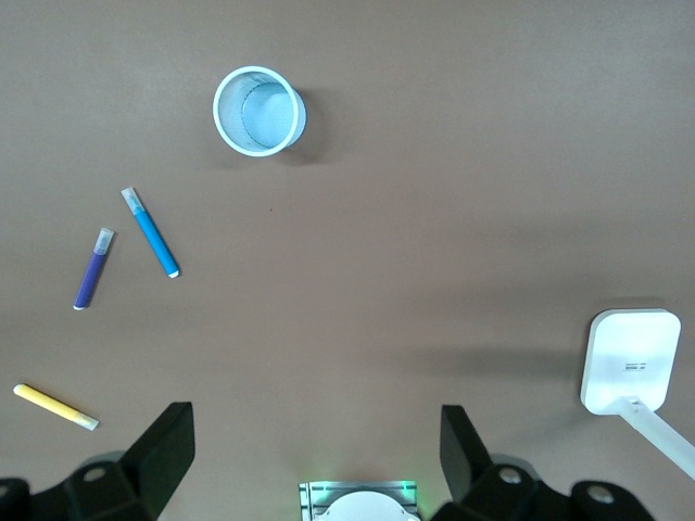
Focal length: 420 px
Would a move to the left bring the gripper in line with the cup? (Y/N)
Y
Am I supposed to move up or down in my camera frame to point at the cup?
up
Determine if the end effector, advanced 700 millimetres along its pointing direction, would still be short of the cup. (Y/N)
N
